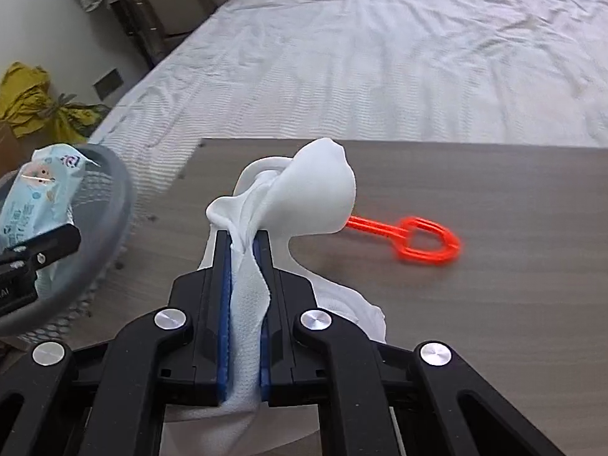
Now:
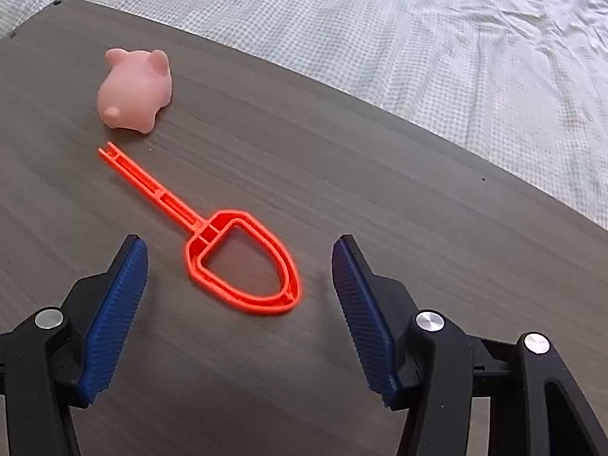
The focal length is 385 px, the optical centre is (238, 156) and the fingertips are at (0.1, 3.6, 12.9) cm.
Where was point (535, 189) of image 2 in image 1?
[569, 148]
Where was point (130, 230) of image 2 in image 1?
[355, 255]
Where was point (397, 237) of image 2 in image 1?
[489, 203]
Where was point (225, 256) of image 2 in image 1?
[412, 243]
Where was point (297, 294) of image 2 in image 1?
[456, 245]
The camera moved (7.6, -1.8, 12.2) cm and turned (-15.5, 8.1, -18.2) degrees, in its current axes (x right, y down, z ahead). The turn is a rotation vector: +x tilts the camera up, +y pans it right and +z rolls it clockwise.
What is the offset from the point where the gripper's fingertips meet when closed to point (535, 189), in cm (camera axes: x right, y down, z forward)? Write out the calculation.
In image 1: (569, 148)
Lens distortion: too large to triangulate
Depth ≈ 16.1 cm
Right of the camera ≈ 16.0 cm
Down from the camera ≈ 1.8 cm
From the fingertips = (right, down, depth) − fingertips = (16.0, 1.8, 16.1) − (0.1, 3.6, 12.9) = (15.9, -1.8, 3.2) cm
If I closed now, would that point be between the fingertips? no
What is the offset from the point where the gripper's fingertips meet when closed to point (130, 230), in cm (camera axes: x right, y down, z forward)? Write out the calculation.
In image 1: (355, 255)
Lens distortion: too large to triangulate
Depth ≈ 15.6 cm
Right of the camera ≈ -4.6 cm
Down from the camera ≈ 3.1 cm
From the fingertips = (right, down, depth) − fingertips = (-4.6, 3.1, 15.6) − (0.1, 3.6, 12.9) = (-4.7, -0.5, 2.7) cm
If I closed now, would that point be between the fingertips? no
